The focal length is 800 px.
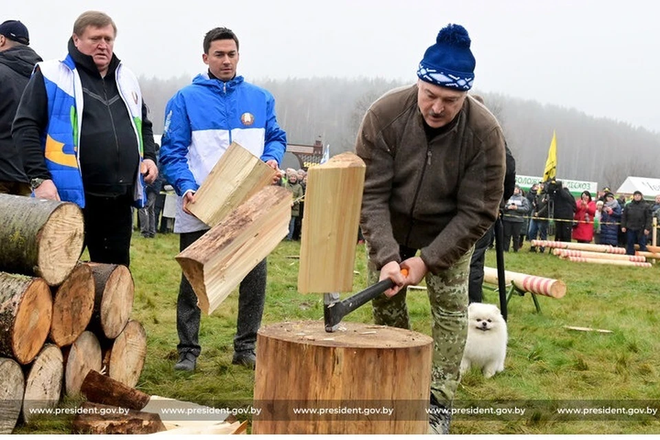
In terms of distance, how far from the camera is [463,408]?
4996 millimetres

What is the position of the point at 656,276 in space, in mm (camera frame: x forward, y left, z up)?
(16562, -6740, -1158)

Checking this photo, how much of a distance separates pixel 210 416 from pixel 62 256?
3.73 ft

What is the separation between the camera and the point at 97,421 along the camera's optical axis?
12.9ft

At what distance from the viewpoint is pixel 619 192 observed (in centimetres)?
3975

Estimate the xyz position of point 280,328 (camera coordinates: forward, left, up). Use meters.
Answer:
(3.36, 0.21, -0.46)

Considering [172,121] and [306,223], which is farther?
[172,121]

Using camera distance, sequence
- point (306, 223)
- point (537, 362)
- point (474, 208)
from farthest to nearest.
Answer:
point (537, 362) > point (474, 208) > point (306, 223)

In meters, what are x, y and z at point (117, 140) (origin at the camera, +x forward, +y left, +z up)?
(4.80, 1.28, 0.48)

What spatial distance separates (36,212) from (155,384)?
1513 mm

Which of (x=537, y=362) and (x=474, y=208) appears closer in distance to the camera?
(x=474, y=208)

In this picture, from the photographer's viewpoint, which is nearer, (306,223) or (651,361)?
(306,223)

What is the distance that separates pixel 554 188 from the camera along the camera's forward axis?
22.9m

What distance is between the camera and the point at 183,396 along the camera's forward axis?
15.8 feet

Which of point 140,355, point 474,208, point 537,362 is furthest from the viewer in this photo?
point 537,362

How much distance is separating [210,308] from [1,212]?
1.57 m

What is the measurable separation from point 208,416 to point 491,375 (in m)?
2.63

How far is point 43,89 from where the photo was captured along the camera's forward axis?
15.1 feet

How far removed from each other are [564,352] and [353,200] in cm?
440

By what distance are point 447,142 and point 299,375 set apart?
149 cm

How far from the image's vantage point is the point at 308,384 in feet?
9.86

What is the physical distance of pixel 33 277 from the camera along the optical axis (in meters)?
4.03

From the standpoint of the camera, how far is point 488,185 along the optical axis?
3975mm
